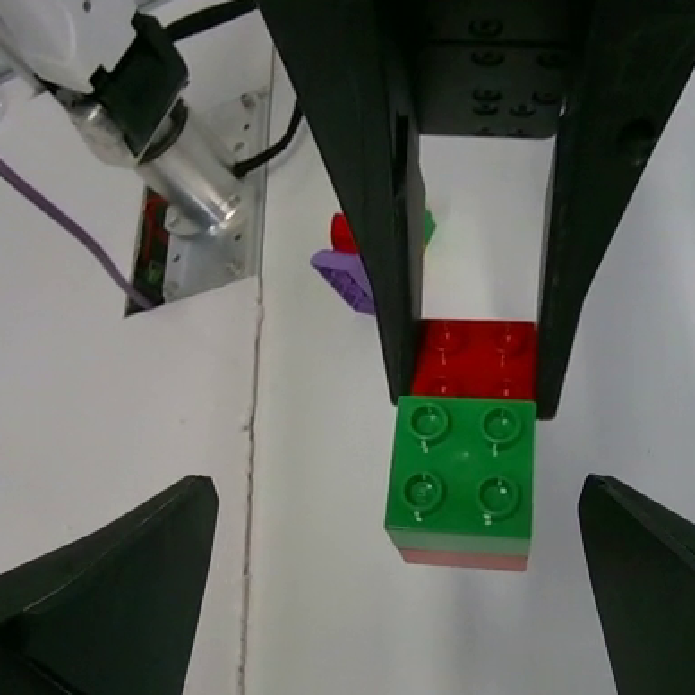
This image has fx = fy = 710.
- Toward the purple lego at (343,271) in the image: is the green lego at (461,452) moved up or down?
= up
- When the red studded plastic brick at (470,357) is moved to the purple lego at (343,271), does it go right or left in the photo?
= left
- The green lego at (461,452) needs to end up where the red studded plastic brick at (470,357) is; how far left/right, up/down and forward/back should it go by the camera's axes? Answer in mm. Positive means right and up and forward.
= (+5, +23, +29)
